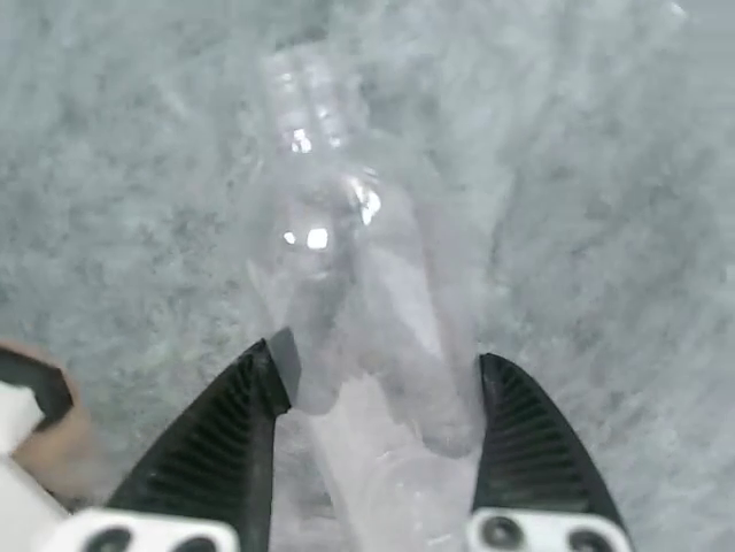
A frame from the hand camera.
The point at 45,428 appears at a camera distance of fifteen centimetres.
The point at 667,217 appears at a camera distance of thirteen centimetres.
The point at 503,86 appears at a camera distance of twelve centimetres.
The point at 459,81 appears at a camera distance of twelve centimetres.
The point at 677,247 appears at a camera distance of thirteen centimetres.
